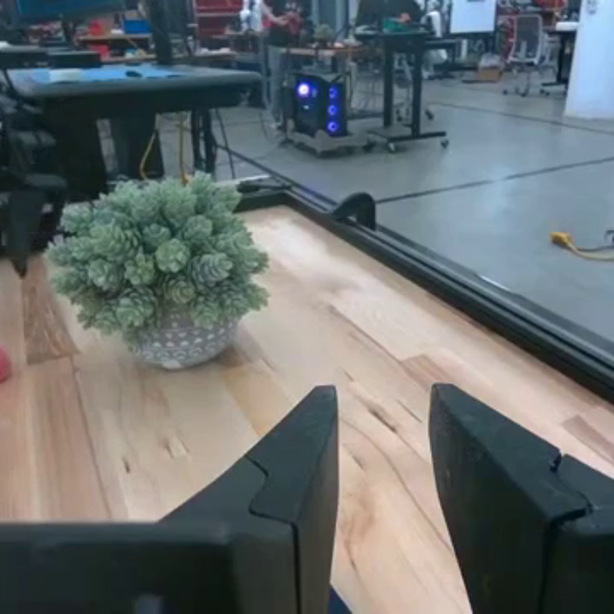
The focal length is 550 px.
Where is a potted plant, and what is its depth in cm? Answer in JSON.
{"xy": [156, 258], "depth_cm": 35.5}
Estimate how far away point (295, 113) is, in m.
4.65
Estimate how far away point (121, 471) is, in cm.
33.3
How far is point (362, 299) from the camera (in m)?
0.54
